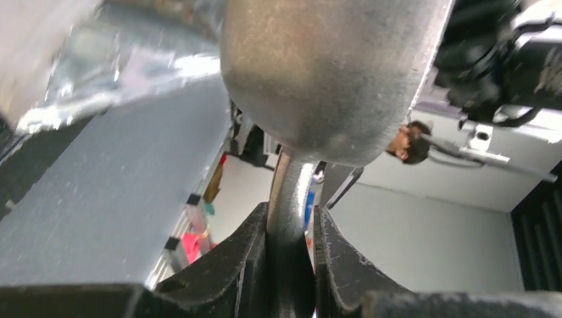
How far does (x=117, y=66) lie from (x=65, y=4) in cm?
4.9

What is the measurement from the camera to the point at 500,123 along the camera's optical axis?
343 millimetres

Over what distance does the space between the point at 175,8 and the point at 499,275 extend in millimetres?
3766

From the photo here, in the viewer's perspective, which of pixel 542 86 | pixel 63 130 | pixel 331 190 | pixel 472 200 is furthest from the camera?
pixel 472 200

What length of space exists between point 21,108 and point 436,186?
3820 mm

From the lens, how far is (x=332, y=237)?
0.326ft

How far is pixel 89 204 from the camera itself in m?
0.497

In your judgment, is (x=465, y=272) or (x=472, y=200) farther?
(x=472, y=200)

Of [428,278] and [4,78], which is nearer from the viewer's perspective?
[4,78]

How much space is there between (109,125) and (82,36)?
1.148 feet

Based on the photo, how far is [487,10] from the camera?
0.223 meters

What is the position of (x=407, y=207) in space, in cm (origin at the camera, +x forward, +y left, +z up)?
(360.5, -128.2, -48.8)

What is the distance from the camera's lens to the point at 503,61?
28.0 centimetres

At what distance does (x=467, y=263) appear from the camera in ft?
10.601

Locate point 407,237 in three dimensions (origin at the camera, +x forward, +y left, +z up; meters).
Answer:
(3.395, -1.205, -0.749)

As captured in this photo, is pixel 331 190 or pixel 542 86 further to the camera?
pixel 331 190

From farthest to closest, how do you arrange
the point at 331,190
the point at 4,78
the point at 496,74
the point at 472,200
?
the point at 472,200 > the point at 331,190 > the point at 496,74 > the point at 4,78

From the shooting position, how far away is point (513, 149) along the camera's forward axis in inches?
118.57

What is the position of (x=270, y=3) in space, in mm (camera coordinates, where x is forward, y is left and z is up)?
(87, 2, 38)

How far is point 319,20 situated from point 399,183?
12.452 feet

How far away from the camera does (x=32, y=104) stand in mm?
166

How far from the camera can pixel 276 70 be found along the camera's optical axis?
0.092 metres

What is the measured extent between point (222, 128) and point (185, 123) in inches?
10.04
